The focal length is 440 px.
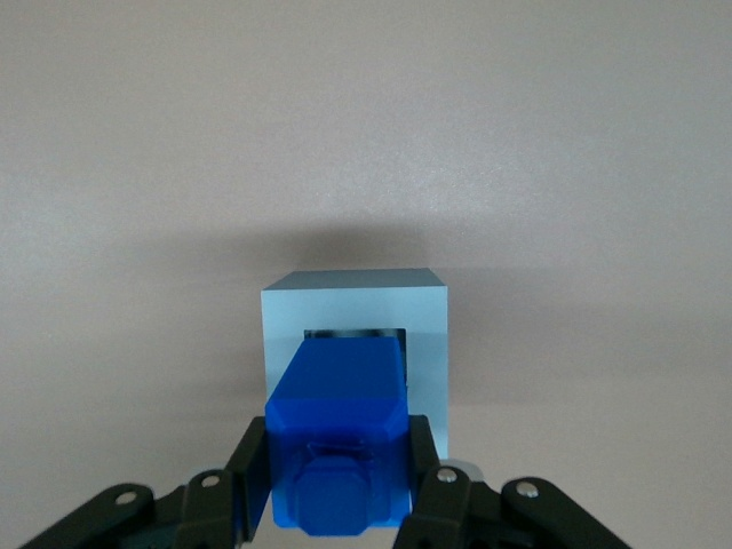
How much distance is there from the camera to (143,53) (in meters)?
0.28

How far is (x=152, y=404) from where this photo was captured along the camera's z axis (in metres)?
0.30

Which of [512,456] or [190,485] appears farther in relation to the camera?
[512,456]

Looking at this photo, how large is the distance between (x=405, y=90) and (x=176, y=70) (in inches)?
5.72

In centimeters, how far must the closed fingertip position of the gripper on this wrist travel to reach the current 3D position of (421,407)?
7.0

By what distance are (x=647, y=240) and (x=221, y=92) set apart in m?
0.29

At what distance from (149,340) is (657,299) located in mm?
343

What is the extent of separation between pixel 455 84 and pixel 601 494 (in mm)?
298

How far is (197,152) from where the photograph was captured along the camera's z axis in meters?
0.28

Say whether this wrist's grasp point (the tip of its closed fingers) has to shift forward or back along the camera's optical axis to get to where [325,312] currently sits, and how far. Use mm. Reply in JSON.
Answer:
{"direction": "forward", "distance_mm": 54}

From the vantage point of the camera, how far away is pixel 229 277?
29.3cm

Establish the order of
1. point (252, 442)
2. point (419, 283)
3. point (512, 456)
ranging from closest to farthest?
point (252, 442)
point (419, 283)
point (512, 456)

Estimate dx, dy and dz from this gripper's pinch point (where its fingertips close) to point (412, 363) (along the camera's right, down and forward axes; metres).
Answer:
(0.029, -0.011, 0.056)

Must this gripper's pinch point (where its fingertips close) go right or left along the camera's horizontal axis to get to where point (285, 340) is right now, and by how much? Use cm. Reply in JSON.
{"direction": "left", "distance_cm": 3.1}

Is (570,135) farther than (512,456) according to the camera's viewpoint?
No

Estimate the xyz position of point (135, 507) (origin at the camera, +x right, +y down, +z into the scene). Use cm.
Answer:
(-5.3, 5.3, 9.9)

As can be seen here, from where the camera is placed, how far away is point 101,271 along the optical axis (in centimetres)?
29.3

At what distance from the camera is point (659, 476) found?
306 millimetres

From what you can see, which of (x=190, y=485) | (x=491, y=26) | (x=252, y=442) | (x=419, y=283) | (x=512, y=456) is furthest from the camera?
(x=512, y=456)

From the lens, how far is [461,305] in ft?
0.96

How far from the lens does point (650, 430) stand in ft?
0.99

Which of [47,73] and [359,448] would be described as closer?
[359,448]

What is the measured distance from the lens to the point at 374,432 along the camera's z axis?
139 millimetres

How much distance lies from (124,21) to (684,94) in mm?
355

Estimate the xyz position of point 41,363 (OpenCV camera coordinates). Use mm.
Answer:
(-228, 61, 301)

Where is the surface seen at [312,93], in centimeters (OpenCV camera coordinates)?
(-3.7, -11.5, 27.8)

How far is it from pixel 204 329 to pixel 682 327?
0.32 meters
